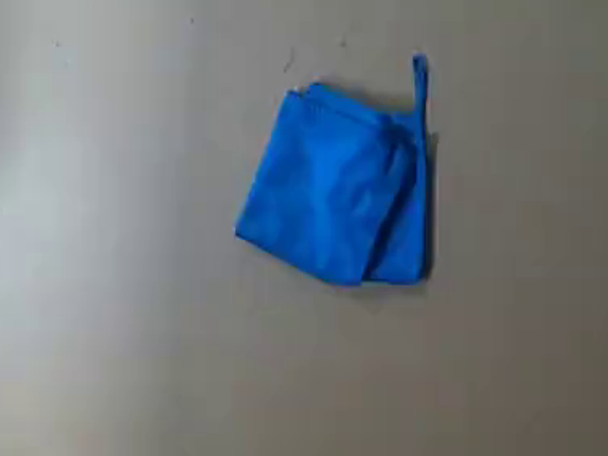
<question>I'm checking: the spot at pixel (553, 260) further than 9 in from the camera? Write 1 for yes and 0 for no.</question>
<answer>1</answer>
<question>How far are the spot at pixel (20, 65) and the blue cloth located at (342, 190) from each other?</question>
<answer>11.6 in</answer>
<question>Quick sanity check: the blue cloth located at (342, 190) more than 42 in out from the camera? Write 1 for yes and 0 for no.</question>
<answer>0</answer>
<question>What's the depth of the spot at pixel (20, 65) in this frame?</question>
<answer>21.4 in</answer>
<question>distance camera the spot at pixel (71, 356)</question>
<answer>23.0 in</answer>
